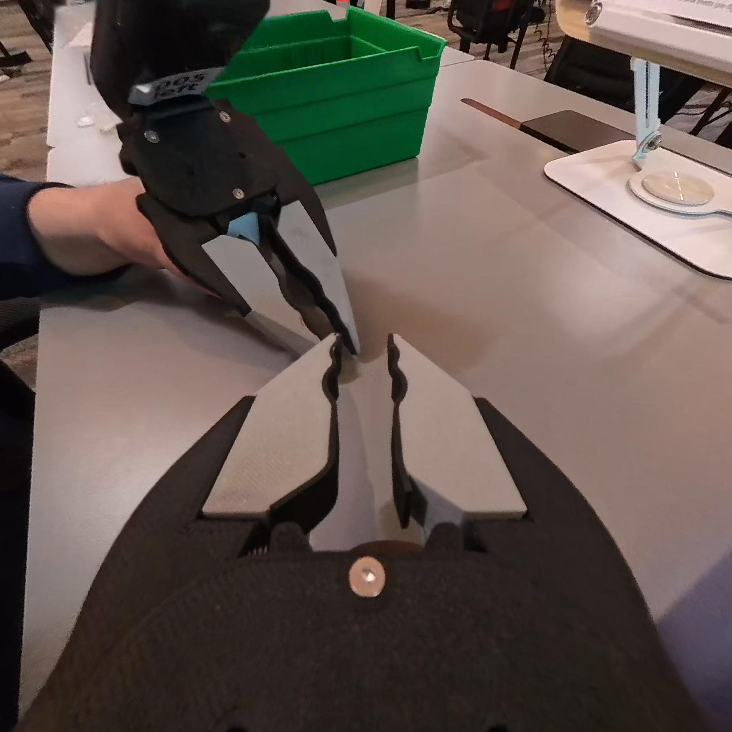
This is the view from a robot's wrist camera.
**Question:** Any idea how far the spot at pixel 140,333 is from the white stand at 633,198?
**Answer:** 19.1 inches

**Question:** what is distance of the white stand at 633,198 to the camera
**Answer:** 12.7 inches

**Question:** Which lies at a shorter distance from the camera: the spot at pixel 128,254 or the green bin at 336,107?
**Answer:** The spot at pixel 128,254

